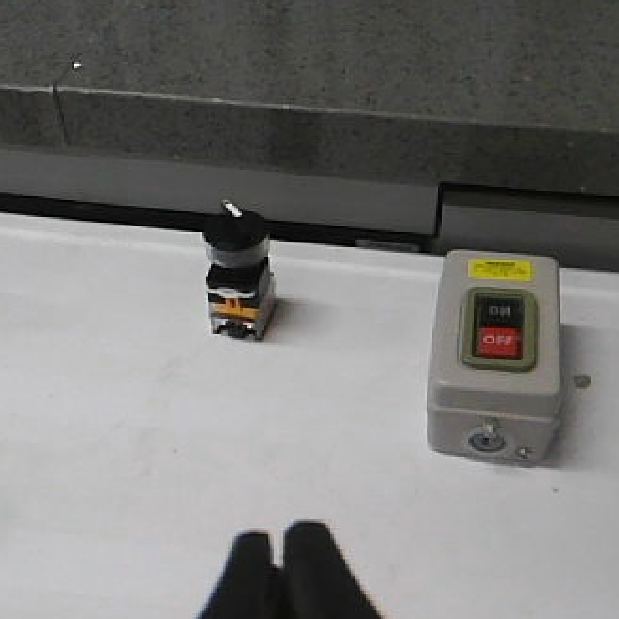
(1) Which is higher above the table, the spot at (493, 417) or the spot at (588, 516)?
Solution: The spot at (493, 417)
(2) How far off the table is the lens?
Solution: Around 35.1 centimeters
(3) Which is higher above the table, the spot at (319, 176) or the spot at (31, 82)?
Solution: The spot at (31, 82)
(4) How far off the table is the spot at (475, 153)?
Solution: Around 7.7 centimeters
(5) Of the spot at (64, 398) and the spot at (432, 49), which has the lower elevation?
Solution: The spot at (64, 398)
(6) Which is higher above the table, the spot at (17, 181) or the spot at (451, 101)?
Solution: The spot at (451, 101)
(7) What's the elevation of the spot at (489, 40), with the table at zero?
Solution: Around 9.4 centimeters
